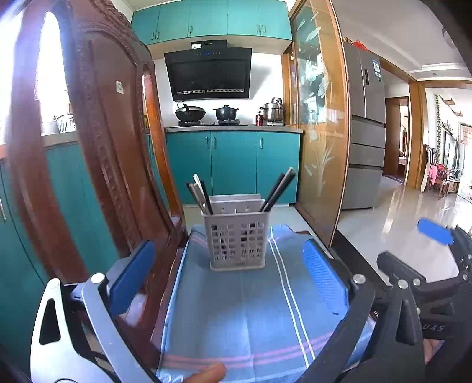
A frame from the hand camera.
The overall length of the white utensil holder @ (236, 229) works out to 7.3 inches.
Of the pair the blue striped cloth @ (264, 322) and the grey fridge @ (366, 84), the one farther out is the grey fridge.
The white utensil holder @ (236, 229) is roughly 5.1 inches across.
